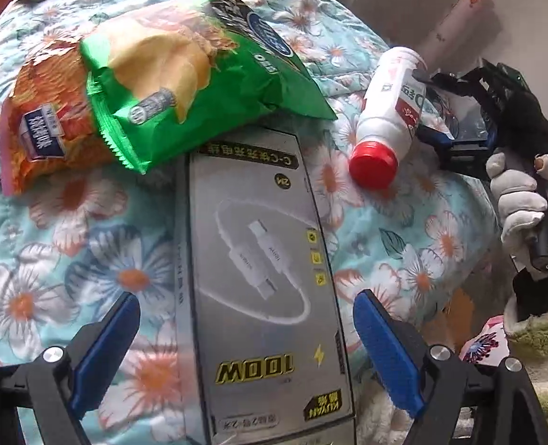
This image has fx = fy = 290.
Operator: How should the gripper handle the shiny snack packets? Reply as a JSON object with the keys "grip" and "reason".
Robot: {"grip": "pinch gently by an edge", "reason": "the packets are soft and their contents could be crushed"}
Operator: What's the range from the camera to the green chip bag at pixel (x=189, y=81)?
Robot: 0.147 m
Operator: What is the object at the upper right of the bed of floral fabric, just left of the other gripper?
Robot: A white bottle with a red cap
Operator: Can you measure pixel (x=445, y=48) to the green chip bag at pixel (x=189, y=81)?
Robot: 1.663 m
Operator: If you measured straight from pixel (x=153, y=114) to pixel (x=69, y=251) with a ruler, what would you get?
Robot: 0.091 m
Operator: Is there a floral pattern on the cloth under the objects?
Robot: Yes, the cloth is covered with a flower pattern.
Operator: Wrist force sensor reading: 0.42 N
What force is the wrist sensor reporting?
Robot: 0.42 N
